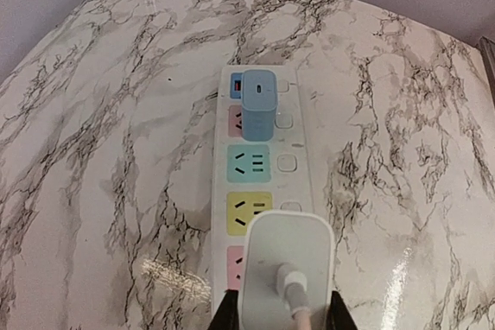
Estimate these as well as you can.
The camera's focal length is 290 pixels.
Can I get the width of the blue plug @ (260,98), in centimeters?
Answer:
approx. 2.5 centimeters
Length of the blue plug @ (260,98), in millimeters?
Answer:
approx. 58 millimeters
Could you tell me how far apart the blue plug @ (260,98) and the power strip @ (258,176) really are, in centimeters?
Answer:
approx. 6.0 centimeters
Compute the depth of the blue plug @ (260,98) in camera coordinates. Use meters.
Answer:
approx. 0.214 meters
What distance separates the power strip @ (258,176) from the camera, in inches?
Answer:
approx. 9.0 inches
